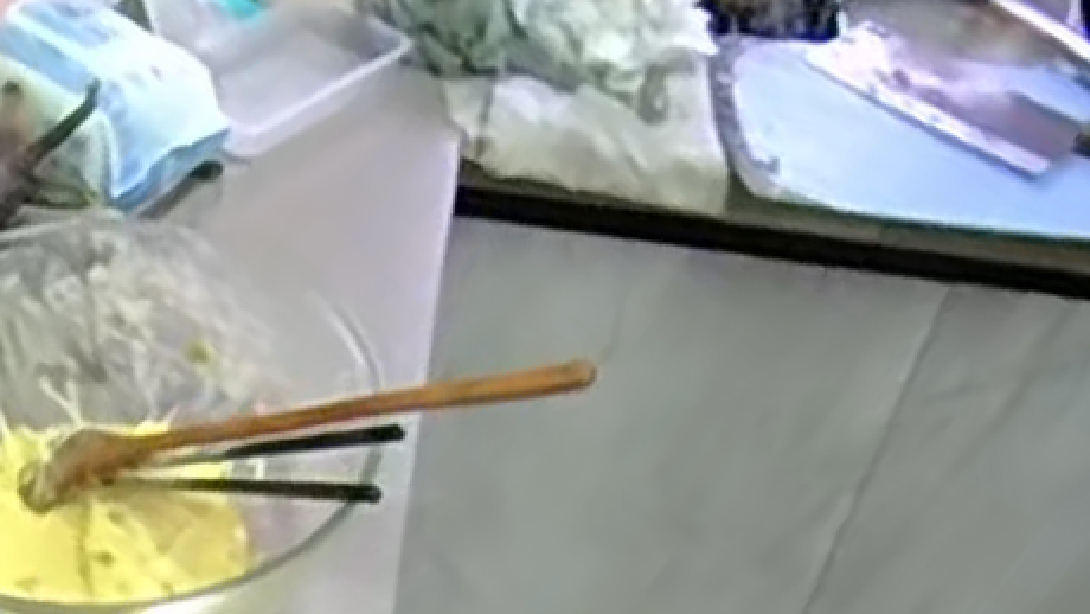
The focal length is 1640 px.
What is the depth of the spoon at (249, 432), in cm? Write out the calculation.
Opposite edges: (20, 489), (590, 362)
Actual size across the line of sight ≈ 28.5 cm
Apparent size = √((590 - 20)² + (489 - 362)²) = 584 px
Depth = focal length × actual size / apparent size = 1640 × 28.5 / 584 = 80.0 cm
